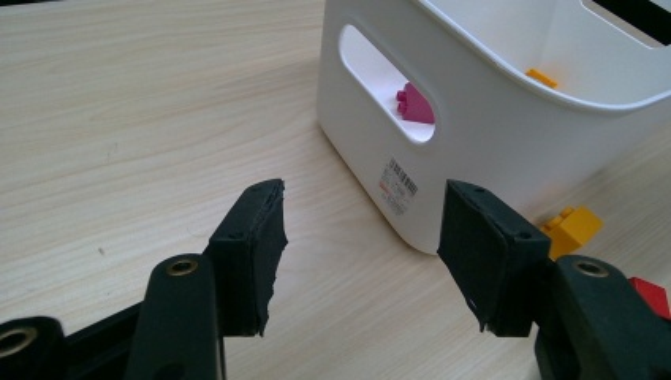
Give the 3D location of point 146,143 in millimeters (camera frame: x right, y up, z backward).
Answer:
(-143, 35, -259)

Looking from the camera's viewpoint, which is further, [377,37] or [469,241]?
[377,37]

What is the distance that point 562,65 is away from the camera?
1.084 feet

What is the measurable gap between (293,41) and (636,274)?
0.363 m

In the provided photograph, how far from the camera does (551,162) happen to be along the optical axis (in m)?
0.140

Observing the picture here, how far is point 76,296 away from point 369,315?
16.9cm

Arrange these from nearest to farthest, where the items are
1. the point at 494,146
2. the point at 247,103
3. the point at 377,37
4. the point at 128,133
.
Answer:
the point at 494,146, the point at 377,37, the point at 128,133, the point at 247,103

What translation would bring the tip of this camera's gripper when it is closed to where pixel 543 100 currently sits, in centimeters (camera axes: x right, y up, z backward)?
(6.2, 3.8, -0.3)

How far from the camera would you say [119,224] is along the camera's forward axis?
220 mm

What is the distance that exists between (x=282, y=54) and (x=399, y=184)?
0.697 ft

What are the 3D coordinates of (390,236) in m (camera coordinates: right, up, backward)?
(0.039, -0.033, -0.244)

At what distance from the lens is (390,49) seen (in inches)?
6.56

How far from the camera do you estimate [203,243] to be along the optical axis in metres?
0.221

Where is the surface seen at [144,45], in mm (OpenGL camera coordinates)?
(-180, 137, -321)

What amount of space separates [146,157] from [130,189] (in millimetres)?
29

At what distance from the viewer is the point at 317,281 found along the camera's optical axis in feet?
0.716

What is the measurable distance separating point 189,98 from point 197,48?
7.2cm

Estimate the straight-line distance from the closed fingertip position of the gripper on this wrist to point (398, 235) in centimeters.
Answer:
13.9

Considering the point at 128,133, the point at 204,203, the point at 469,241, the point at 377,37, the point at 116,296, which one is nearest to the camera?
the point at 469,241

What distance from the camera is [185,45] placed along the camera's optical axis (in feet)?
1.084

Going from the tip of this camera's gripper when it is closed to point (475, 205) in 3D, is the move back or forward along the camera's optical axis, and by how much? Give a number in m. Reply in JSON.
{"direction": "back", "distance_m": 0.028}

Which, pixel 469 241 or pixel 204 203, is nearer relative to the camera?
pixel 469 241

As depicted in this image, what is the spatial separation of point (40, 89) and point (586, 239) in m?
0.424

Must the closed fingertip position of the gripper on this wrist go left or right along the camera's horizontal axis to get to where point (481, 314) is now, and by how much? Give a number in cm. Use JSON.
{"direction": "right", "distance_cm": 2.5}

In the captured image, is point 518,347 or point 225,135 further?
point 225,135

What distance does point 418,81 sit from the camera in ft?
0.517

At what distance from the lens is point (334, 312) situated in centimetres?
20.9
